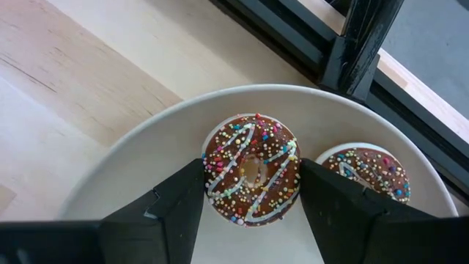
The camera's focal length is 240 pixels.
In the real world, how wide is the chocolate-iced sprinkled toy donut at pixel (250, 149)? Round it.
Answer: 4 centimetres
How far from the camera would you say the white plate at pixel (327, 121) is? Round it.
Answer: 11 centimetres
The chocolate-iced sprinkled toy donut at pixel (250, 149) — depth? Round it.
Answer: 10 centimetres
